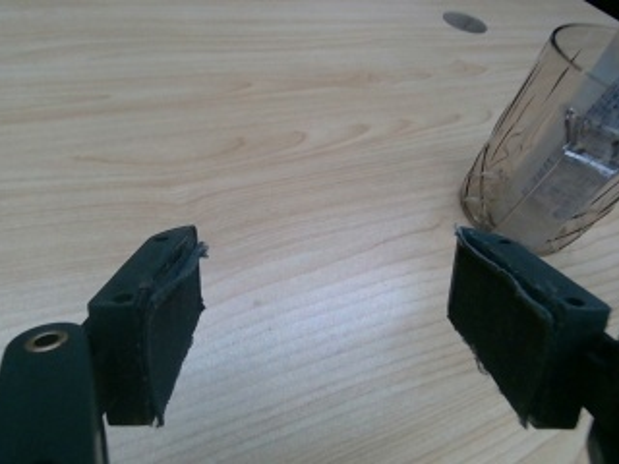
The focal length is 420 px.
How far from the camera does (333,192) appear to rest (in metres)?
0.252

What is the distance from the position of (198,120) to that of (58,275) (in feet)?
0.438

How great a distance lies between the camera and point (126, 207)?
213mm

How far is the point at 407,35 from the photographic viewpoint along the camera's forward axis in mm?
412

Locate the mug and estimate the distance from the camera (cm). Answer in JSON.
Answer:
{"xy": [552, 165], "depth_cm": 20.3}

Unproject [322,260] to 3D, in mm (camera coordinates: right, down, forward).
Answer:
(6, 15, 218)

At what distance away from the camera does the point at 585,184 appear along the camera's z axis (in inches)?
7.87

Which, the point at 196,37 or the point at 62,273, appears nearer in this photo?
the point at 62,273

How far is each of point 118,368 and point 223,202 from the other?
0.550 ft

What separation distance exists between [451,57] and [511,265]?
0.374 m

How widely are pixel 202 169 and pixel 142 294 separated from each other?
185 mm

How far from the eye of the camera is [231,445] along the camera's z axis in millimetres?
154

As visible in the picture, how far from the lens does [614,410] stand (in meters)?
0.064

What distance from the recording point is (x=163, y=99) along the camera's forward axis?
27.7cm

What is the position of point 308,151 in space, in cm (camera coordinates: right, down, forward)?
(-0.1, -5.2, 27.1)

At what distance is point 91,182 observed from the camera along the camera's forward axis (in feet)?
0.721

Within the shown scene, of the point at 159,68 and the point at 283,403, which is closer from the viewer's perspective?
the point at 283,403

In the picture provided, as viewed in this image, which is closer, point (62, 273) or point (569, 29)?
point (62, 273)
